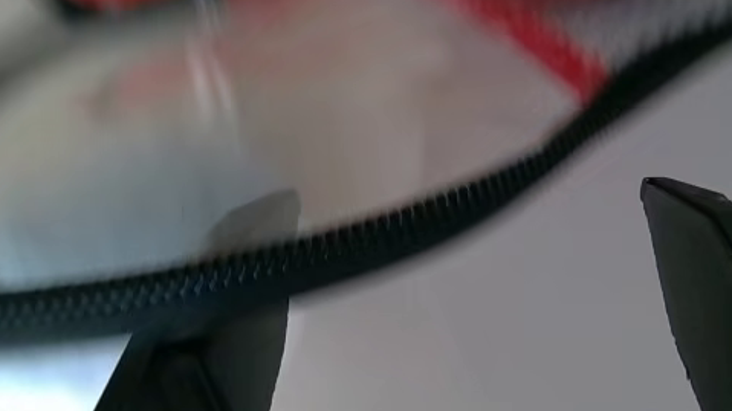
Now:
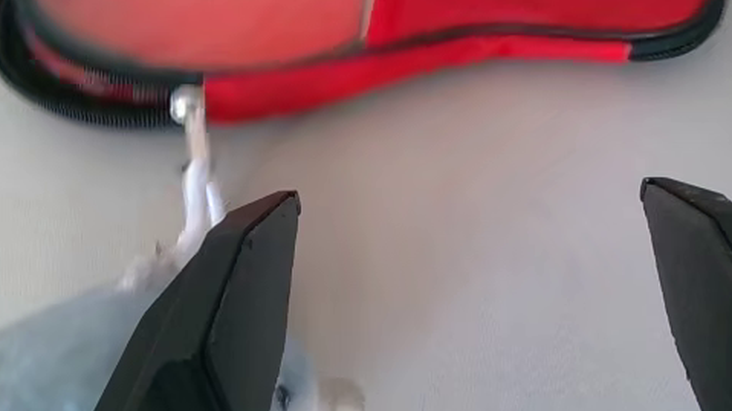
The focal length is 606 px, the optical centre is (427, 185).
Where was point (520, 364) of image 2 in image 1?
[503, 264]
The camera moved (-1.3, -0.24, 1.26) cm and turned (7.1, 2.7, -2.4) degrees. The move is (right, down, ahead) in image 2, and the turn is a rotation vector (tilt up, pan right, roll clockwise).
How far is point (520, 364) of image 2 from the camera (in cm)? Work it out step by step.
In image 1: (503, 264)
Lens distortion: small
With the camera's turn undone = (503, 264) rotated by (-7.1, -2.7, 2.4) degrees = (471, 344)
Disparity in x = 471 - 520 = -49 px
Pixels from centre = 471 - 427 = 44 px
Depth = (focal length * move right - pixels from centre * move ahead) / disparity = (606 * (-1.3) - 44 * 1.26) / (-49) = (-787.8 - 55.44) / (-49) = -843.24 / (-49) = 17.2 cm
